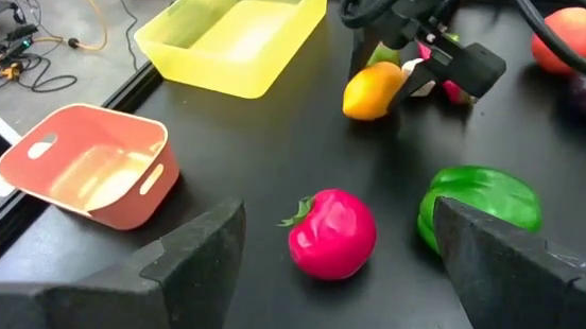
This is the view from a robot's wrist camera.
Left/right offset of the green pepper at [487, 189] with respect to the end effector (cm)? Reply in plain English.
Approximately 11.8 centimeters right.
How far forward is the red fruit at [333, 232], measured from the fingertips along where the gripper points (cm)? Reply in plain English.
Close to 11.3 centimeters.
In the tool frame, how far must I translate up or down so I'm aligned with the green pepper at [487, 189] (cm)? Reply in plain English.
It's 5.6 centimeters down.
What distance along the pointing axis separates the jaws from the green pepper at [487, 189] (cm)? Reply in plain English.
That'd be 12.8 centimeters.
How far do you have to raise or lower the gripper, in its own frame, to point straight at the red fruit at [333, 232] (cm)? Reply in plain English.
The gripper should go 8.3 centimeters down.
